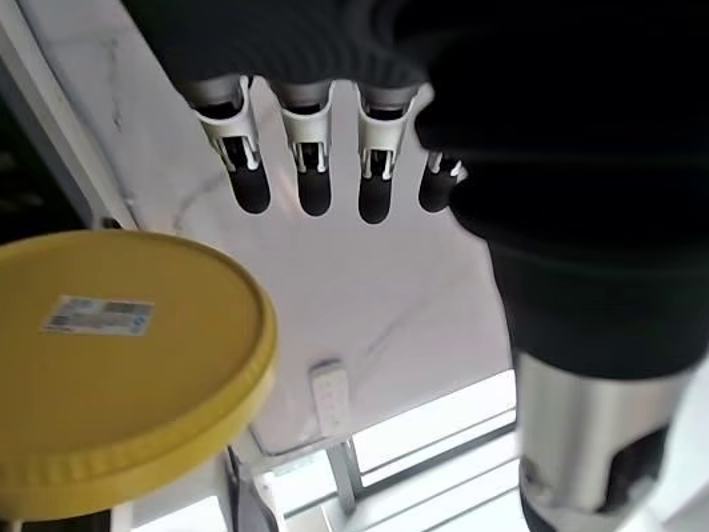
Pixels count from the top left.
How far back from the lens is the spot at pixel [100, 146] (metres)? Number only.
0.457
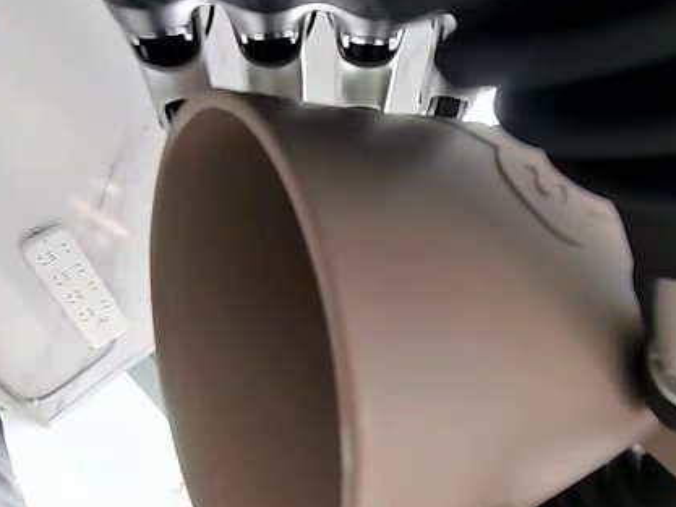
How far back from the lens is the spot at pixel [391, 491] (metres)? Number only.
0.068
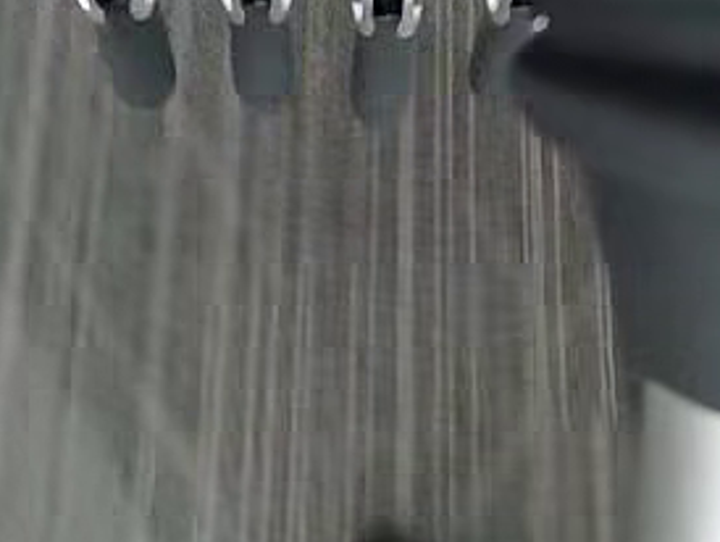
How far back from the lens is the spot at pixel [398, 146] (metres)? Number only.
0.719
